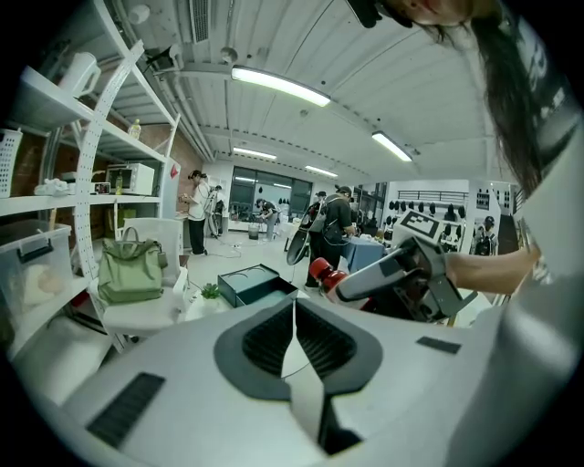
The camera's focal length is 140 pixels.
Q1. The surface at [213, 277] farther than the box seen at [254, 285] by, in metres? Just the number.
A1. 1.18

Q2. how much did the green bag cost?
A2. can't tell from the photo

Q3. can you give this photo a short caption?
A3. people at work in a bright workshop

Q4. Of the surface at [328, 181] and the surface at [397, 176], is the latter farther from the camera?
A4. nope

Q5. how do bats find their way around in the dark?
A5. many bats make high-pitched sounds and listen for the echoes.

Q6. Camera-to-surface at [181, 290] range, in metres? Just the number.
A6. 0.55

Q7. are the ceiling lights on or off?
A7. they're on

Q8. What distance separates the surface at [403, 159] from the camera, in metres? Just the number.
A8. 2.16

